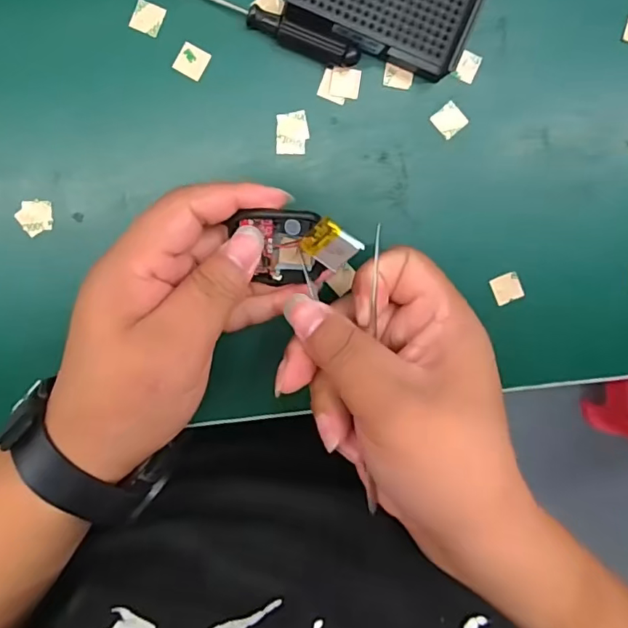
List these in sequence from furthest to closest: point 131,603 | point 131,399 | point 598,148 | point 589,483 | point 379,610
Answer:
1. point 589,483
2. point 598,148
3. point 379,610
4. point 131,603
5. point 131,399

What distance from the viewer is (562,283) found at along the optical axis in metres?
0.302

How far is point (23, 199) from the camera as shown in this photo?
0.836 feet

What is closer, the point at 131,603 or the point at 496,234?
the point at 131,603

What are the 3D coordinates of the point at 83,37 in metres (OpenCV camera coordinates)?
(-0.120, -0.144, 0.243)

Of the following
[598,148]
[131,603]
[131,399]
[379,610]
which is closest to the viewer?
[131,399]

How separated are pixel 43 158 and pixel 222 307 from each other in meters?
0.134

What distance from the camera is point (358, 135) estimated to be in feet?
0.886

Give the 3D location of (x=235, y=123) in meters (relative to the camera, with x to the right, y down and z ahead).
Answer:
(-0.042, -0.101, 0.260)

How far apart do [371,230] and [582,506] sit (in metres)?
2.154

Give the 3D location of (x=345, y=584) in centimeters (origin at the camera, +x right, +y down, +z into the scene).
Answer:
(1.2, 11.9, 26.3)

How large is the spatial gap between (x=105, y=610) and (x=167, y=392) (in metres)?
0.095

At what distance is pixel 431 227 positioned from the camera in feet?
0.937

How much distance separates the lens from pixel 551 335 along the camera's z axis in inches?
12.08

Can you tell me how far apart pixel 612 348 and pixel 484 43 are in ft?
0.601

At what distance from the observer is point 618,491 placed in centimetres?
200.6

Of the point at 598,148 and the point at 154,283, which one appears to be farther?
the point at 598,148

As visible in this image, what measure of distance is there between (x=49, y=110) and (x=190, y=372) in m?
0.162

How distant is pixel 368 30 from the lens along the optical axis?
0.802ft

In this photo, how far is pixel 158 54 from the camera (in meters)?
0.246

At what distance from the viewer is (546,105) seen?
0.277 m

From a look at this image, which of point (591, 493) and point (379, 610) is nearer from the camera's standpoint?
point (379, 610)

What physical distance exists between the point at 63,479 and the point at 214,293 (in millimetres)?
104
